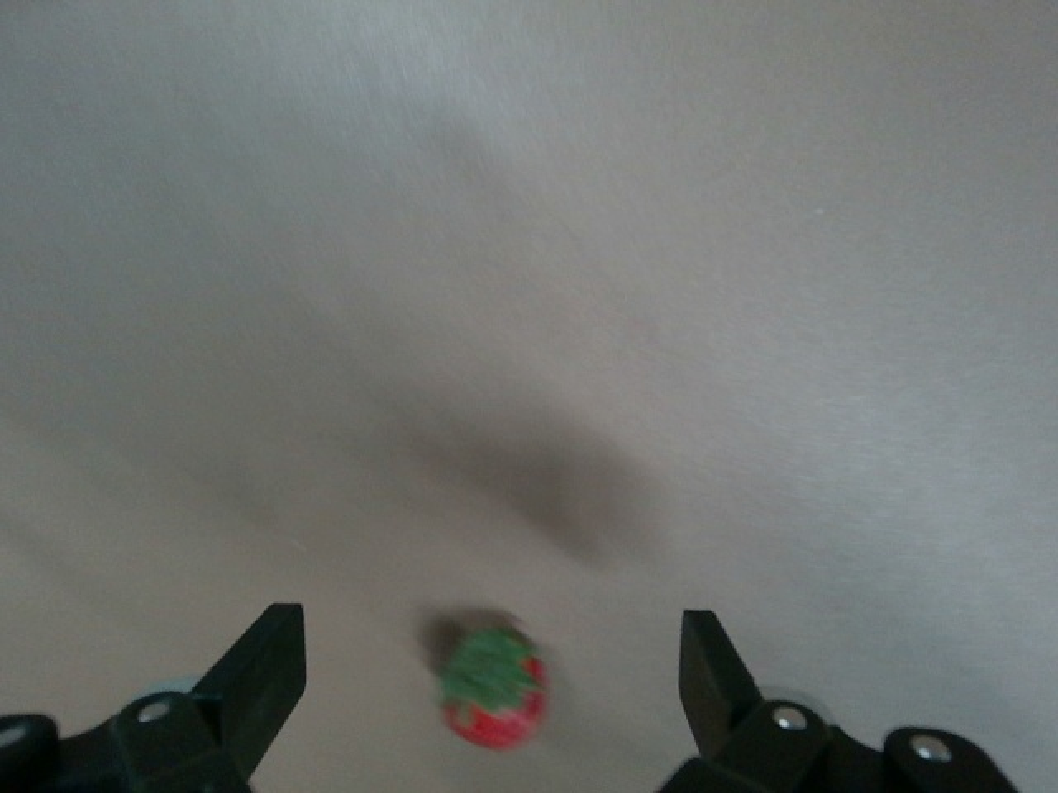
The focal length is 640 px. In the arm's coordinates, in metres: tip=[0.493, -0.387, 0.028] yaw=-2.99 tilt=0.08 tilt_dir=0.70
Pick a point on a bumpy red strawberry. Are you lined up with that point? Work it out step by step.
Bumpy red strawberry: at (493, 681)
Spot straight below the gripper: (508, 591)
Gap right in the image ≈ -0.003 m
Gap up in the image ≈ -0.022 m
Image right, in the arm's axes = (cos(yaw), sin(yaw)) = (cos(-2.99), sin(-2.99)) = (-0.989, -0.151)
Image up, in the arm's axes = (-sin(yaw), cos(yaw)) = (0.151, -0.989)
Move = gap right × image right + gap up × image up = -0.003 × (-0.989, -0.151) + (-0.022) × (0.151, -0.989) = (0.000, 0.022) m
Goal = tip + move = (0.493, -0.387) + (0.000, 0.022) = (0.493, -0.365) m
Distance to move = √(0.000² + 0.022²) = 0.022 m
Lined up (within 0.02 m)? 0.022 ≥ 0.02, so no
